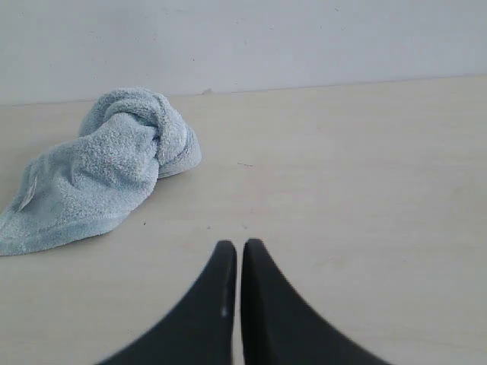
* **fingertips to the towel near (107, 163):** 28.8 cm.
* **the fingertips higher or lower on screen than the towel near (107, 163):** Lower.
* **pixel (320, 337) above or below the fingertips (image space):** Below.
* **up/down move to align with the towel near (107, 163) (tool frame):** Down: 5.4 cm.
